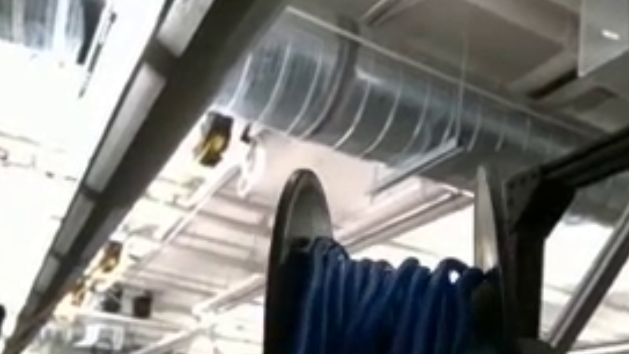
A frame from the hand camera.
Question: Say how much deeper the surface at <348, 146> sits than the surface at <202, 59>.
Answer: 1.14 m.

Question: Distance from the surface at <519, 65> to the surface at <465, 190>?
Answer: 0.60 m.

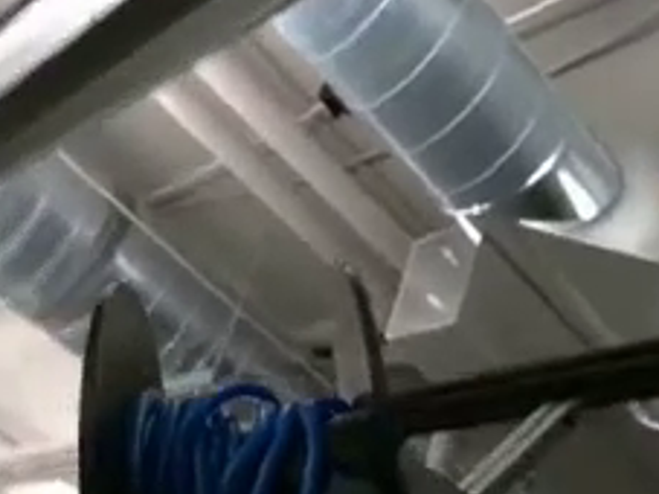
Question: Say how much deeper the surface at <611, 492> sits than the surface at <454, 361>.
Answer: 1.46 m.

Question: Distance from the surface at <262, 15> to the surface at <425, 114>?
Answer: 0.49 m.

